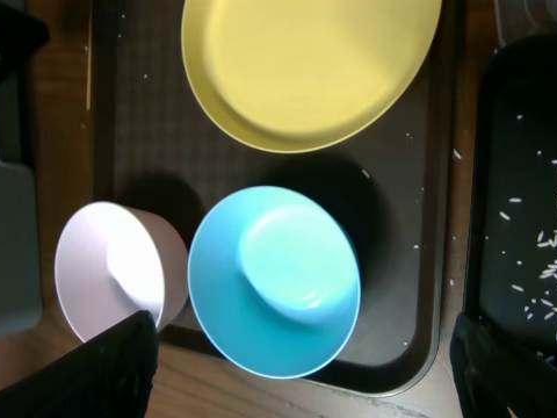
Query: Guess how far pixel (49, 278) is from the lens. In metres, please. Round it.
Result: Around 0.40 metres.
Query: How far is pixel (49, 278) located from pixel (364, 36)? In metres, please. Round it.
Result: Around 0.38 metres.
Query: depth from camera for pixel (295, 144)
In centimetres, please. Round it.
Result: Around 27 centimetres.
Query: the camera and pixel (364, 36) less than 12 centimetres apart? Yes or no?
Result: No.
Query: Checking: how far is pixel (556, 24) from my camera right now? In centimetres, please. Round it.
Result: Around 20 centimetres.
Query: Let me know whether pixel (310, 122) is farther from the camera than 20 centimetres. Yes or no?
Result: Yes.
